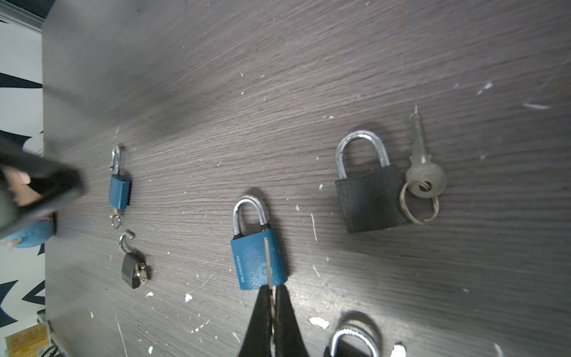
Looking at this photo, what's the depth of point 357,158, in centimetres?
Approx. 11.7 centimetres
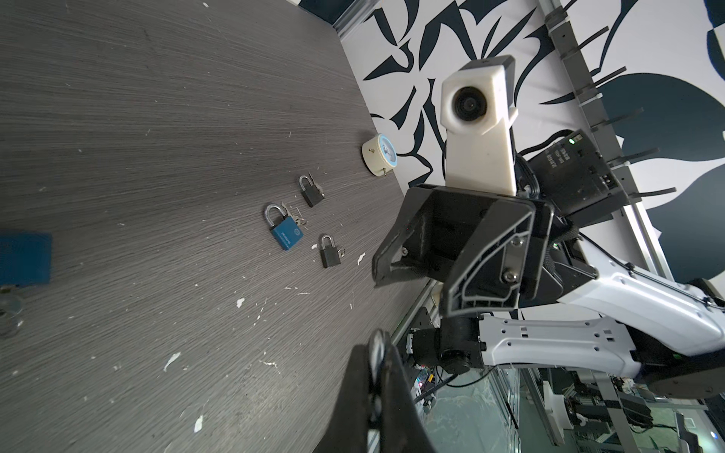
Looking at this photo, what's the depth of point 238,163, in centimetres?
Approx. 35.0 centimetres
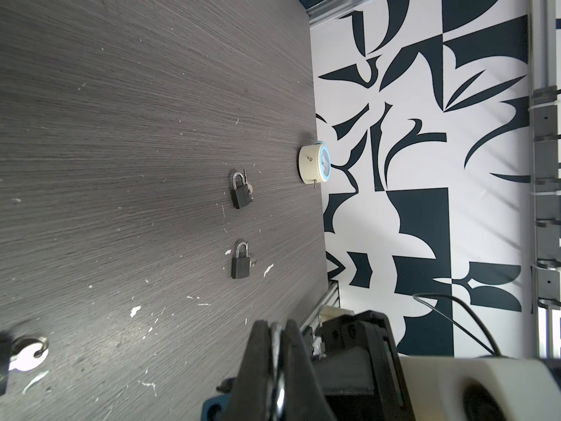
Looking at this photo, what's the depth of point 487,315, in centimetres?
Approx. 57.0 centimetres
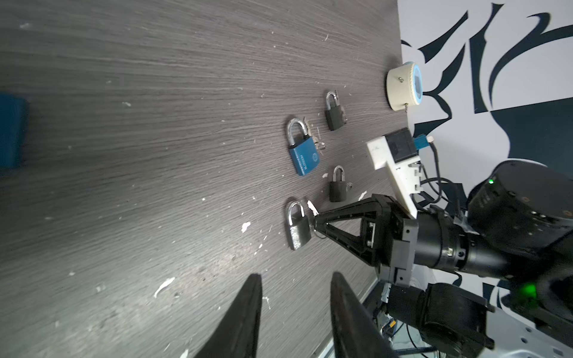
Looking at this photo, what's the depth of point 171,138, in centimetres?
Approx. 15.8 centimetres
